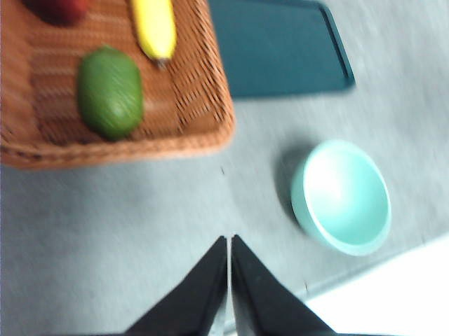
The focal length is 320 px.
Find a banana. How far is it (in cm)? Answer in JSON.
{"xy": [156, 29], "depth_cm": 31.5}
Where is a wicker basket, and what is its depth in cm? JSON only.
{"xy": [139, 144], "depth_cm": 26.3}
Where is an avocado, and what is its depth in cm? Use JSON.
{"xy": [110, 92], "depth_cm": 26.1}
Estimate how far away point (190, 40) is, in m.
0.33
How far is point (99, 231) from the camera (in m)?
0.28
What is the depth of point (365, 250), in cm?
33.6
